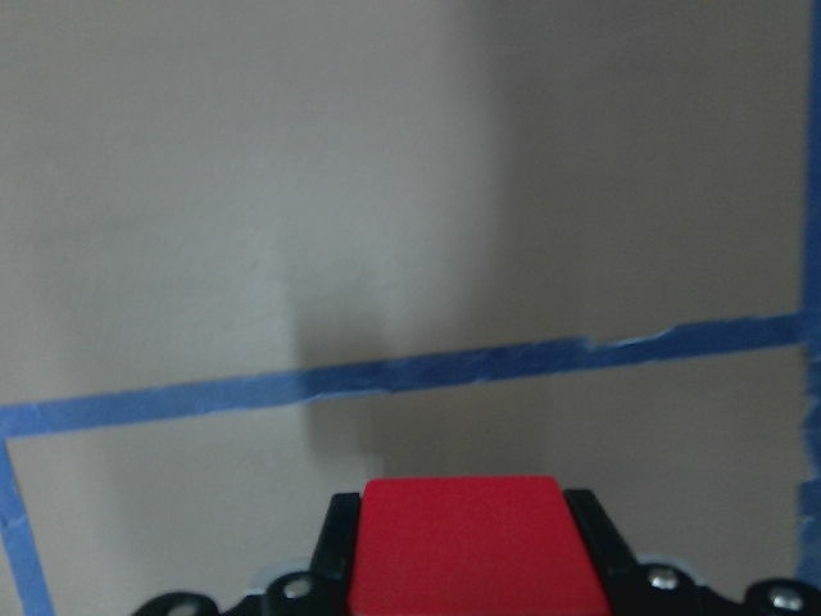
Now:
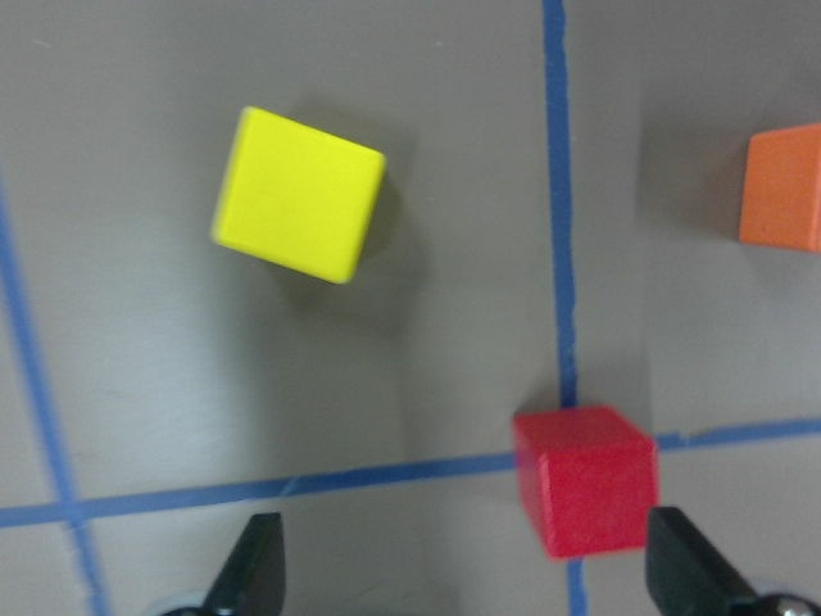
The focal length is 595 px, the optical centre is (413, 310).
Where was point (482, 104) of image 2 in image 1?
out of view
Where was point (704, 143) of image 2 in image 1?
out of view
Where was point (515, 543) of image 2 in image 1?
out of view
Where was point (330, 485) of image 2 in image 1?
out of view
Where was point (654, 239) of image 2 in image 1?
out of view
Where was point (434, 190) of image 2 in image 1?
out of view
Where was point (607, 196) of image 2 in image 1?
out of view
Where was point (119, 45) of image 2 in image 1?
out of view
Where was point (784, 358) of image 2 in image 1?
out of view
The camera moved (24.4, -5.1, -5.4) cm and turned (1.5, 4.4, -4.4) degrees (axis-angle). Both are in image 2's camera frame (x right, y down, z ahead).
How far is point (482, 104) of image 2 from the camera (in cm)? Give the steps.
Match in image 1: out of view, so can't triangulate
Estimated depth: about 23.4 cm
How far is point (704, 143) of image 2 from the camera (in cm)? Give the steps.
Match in image 1: out of view, so can't triangulate
Estimated depth: about 24.3 cm
